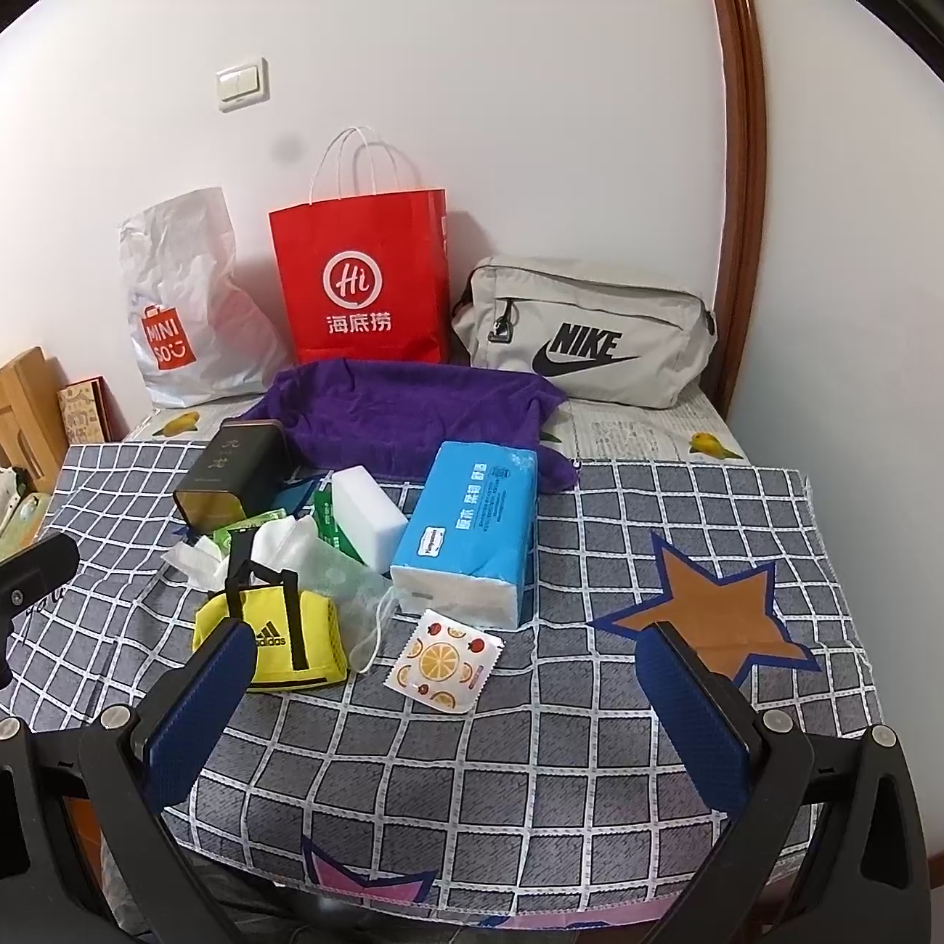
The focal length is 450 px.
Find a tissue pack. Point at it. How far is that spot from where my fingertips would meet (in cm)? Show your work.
Where the fingertips would meet: at (450, 617), depth ≈ 12.9 cm
Tissue pack: at (459, 562), depth ≈ 29.7 cm
Forward = object depth - fingertip depth = 29.7 - 12.9 = 16.8 cm
Right of the fingertips ≈ 0.7 cm
Down from the fingertips ≈ 0.9 cm
Distance = √(forward² + right² + down²) = √(16.8² + 0.7² + 0.9²) = 16.8 cm
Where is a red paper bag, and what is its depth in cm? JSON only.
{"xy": [362, 263], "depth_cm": 53.7}
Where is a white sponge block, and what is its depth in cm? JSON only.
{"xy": [366, 513], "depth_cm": 33.6}
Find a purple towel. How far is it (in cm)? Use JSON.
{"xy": [383, 417], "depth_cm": 54.6}
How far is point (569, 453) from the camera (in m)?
0.492
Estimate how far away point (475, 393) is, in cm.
57.5
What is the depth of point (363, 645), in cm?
30.6
